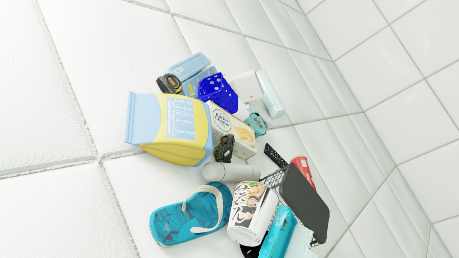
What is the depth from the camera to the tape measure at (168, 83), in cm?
93.9
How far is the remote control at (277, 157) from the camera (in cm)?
120.8
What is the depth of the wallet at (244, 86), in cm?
122.6
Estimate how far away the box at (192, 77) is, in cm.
105.1
